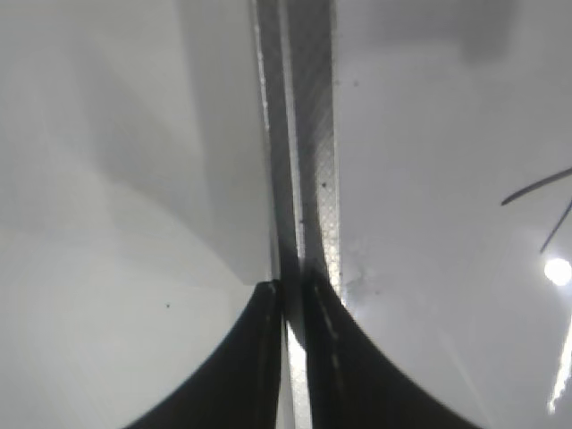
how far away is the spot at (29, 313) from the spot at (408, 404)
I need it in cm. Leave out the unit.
14.1
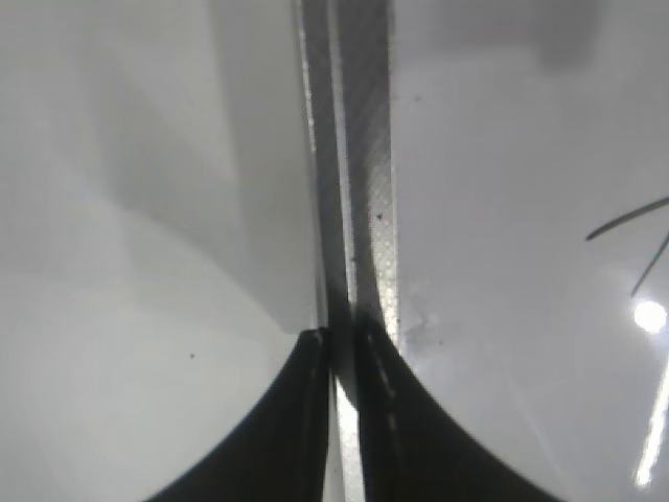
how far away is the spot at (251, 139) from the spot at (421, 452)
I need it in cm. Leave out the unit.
8.4
